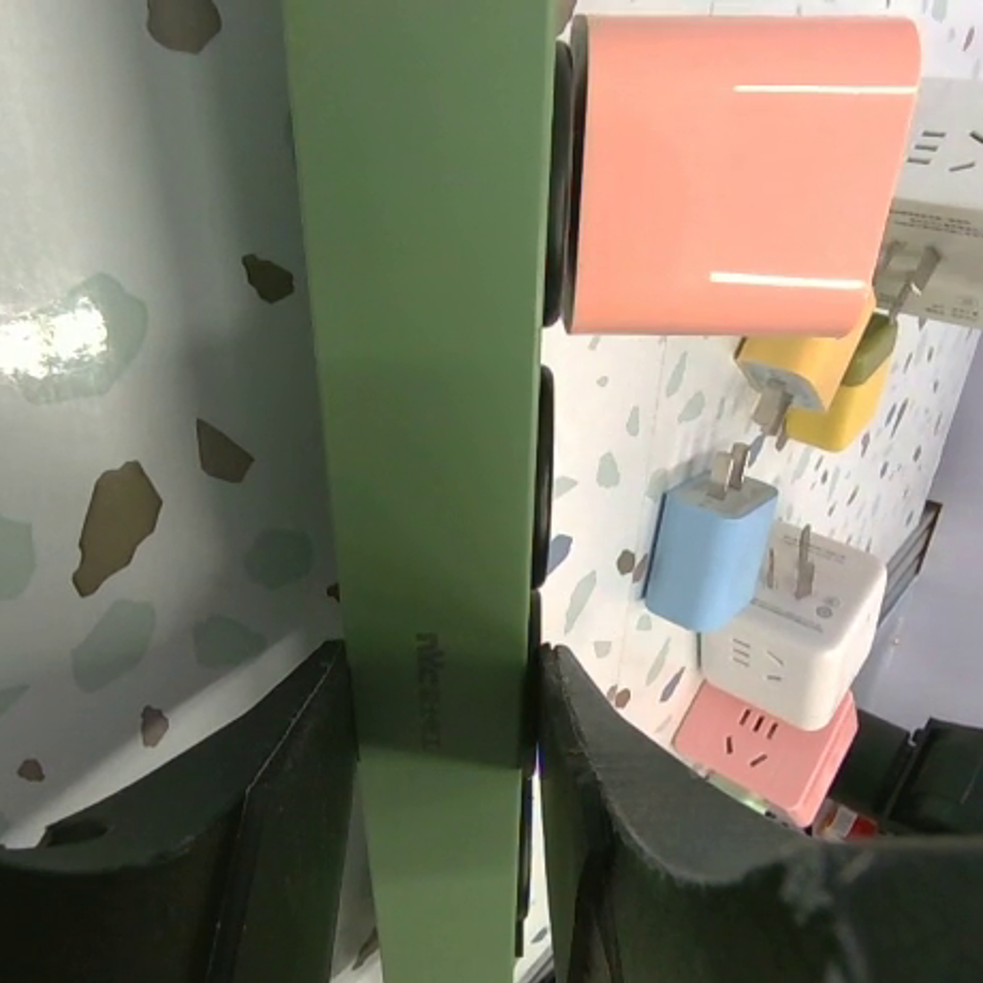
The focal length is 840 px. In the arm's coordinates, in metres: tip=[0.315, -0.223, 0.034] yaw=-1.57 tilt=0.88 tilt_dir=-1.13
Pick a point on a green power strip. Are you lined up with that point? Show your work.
Green power strip: pixel (422, 97)
Spot straight below the gripper: (444, 657)
Error right in the picture ≈ -0.015 m
Error up in the picture ≈ 0.090 m
Picture right, in the arm's axes = (cos(yaw), sin(yaw)) = (cos(-1.57), sin(-1.57)) = (0.001, -1.000)
Picture up, in the arm's axes = (-sin(yaw), cos(yaw)) = (1.000, 0.001)
Move = error right * picture right + error up * picture up = -0.015 * (0.001, -1.000) + 0.090 * (1.000, 0.001) = (0.090, 0.015) m
Goal = tip + move = (0.315, -0.223) + (0.090, 0.015) = (0.405, -0.208) m
Distance to move = sqrt(0.090^2 + 0.015^2) = 0.091 m
Lined up (within 0.02 m)? 0.091 >= 0.02, so no
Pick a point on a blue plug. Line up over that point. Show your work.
Blue plug: pixel (716, 513)
Spot straight below the gripper: (444, 657)
Error right in the picture ≈ 0.137 m
Error up in the picture ≈ -0.030 m, after correcting for the viewing angle (in raw pixels, the point is above the landing spot)
Picture right, in the arm's axes = (cos(yaw), sin(yaw)) = (cos(-1.57), sin(-1.57)) = (0.001, -1.000)
Picture up, in the arm's axes = (-sin(yaw), cos(yaw)) = (1.000, 0.001)
Move = error right * picture right + error up * picture up = 0.137 * (0.001, -1.000) + (-0.030) * (1.000, 0.001) = (-0.030, -0.137) m
Goal = tip + move = (0.315, -0.223) + (-0.030, -0.137) = (0.285, -0.360) m
Distance to move = sqrt((-0.030)^2 + (-0.137)^2) = 0.140 m
Lined up to begin with (within 0.02 m)? 0.140 >= 0.02, so no
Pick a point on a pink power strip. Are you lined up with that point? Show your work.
Pink power strip: pixel (787, 763)
Spot straight below the gripper: (444, 657)
Error right in the picture ≈ 0.201 m
Error up in the picture ≈ -0.170 m
Picture right, in the arm's axes = (cos(yaw), sin(yaw)) = (cos(-1.57), sin(-1.57)) = (0.001, -1.000)
Picture up, in the arm's axes = (-sin(yaw), cos(yaw)) = (1.000, 0.001)
Move = error right * picture right + error up * picture up = 0.201 * (0.001, -1.000) + (-0.170) * (1.000, 0.001) = (-0.170, -0.201) m
Goal = tip + move = (0.315, -0.223) + (-0.170, -0.201) = (0.145, -0.424) m
Distance to move = sqrt((-0.170)^2 + (-0.201)^2) = 0.263 m
Lined up (within 0.02 m)? 0.263 >= 0.02, so no
